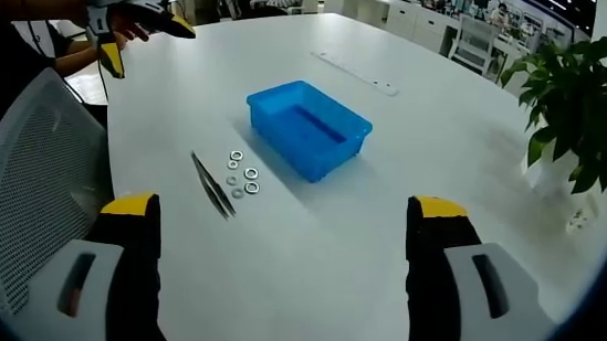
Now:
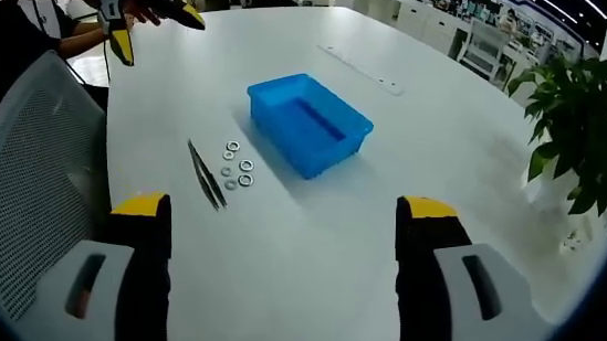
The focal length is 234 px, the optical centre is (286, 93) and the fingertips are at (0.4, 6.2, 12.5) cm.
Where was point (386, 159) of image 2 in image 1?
[386, 159]
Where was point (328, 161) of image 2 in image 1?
[331, 164]
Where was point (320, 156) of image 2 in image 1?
[322, 159]
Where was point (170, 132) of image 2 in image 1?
[170, 145]
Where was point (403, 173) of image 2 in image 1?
[404, 171]
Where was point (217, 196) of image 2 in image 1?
[225, 205]
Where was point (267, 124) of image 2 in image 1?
[268, 131]
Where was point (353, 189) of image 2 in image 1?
[357, 190]
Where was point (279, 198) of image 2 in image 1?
[285, 202]
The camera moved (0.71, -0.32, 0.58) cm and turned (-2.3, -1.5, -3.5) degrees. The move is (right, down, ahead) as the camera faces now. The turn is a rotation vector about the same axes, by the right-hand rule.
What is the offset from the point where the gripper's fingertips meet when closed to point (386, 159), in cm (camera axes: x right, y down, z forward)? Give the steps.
Match in image 1: (386, 159)
Lens distortion: small
With the camera's turn undone = (386, 159) rotated by (2.3, 1.5, 3.5) degrees = (388, 156)
Parallax in y = 156 − 159 = -3 px, too small to triangulate
Depth by eye ≈ 33.1 cm
Right of the camera ≈ 15.6 cm
Down from the camera ≈ 10.3 cm
From the fingertips = (right, down, depth) − fingertips = (15.6, 10.3, 33.1) − (0.4, 6.2, 12.5) = (15.2, 4.1, 20.6) cm
Between the fingers? no
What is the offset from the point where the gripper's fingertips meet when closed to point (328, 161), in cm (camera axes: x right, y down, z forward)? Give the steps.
Match in image 1: (331, 164)
Lens distortion: small
With the camera's turn undone = (331, 164) rotated by (2.3, 1.5, 3.5) degrees = (333, 157)
Parallax in x = 333 − 328 = 5 px, too small to triangulate
Depth by eye ≈ 28.2 cm
Right of the camera ≈ 5.4 cm
Down from the camera ≈ 8.6 cm
From the fingertips = (right, down, depth) − fingertips = (5.4, 8.6, 28.2) − (0.4, 6.2, 12.5) = (5.0, 2.4, 15.7) cm
Between the fingers? no
